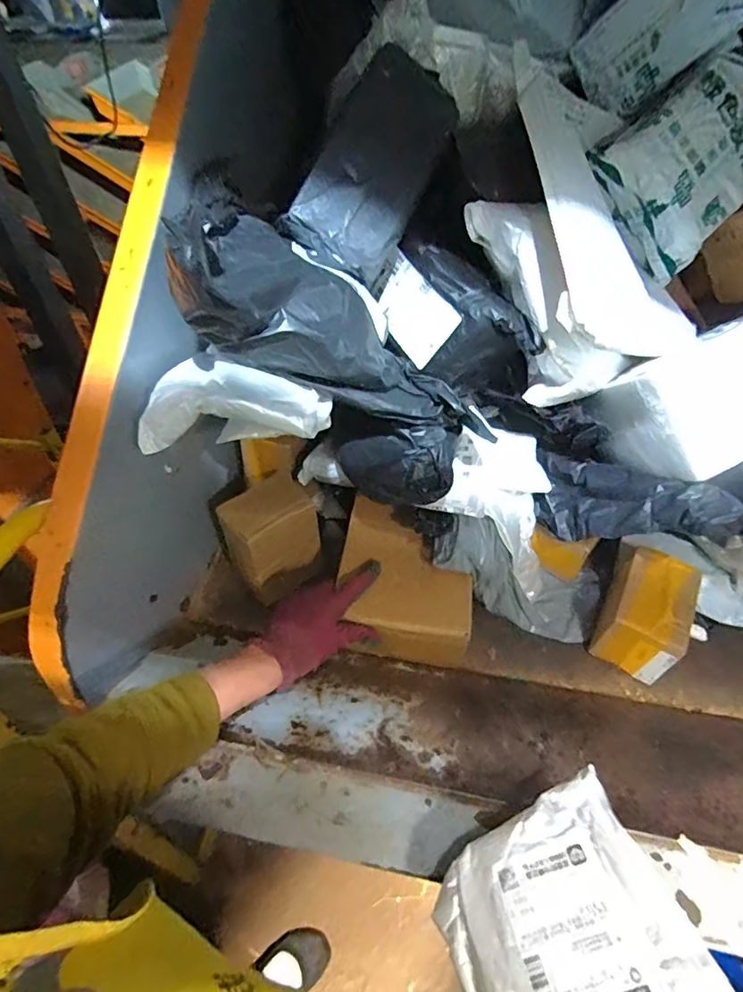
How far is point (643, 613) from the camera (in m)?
0.604
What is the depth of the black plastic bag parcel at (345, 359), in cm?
52.3
